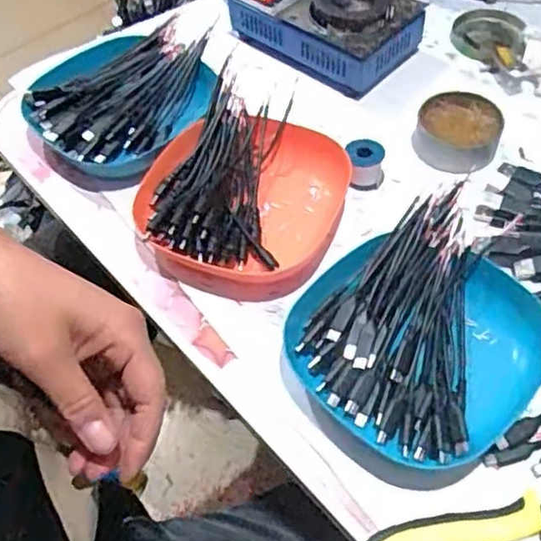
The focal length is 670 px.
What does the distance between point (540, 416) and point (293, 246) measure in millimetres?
193

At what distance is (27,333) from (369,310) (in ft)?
0.626

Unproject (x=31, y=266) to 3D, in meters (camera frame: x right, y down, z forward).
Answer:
(-0.122, -0.002, 0.347)

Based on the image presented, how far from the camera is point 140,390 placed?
34.9 centimetres

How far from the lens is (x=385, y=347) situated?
0.393 meters

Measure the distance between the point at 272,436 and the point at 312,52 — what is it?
32.8cm

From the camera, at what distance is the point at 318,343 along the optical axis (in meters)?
0.401

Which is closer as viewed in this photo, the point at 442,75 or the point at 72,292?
the point at 72,292

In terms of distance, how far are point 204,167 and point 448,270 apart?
194 millimetres

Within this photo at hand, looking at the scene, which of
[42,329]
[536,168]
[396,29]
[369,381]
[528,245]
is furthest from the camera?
[396,29]

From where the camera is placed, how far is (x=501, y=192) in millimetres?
471

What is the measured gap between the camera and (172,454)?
0.914 metres

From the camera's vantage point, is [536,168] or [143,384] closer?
[143,384]

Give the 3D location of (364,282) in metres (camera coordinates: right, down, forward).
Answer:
(0.059, 0.007, 0.415)

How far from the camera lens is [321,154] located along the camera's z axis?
48.3 centimetres

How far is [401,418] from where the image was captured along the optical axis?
14.65 inches

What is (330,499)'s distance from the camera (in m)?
0.362

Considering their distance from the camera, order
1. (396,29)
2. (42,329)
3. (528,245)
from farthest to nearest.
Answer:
(396,29)
(528,245)
(42,329)

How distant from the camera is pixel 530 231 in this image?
0.444 meters

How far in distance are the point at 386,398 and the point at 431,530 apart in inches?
2.95

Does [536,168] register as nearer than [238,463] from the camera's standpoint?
Yes

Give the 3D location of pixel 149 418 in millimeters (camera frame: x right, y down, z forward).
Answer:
(-62, 77, 350)

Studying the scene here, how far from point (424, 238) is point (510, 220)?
0.080 m
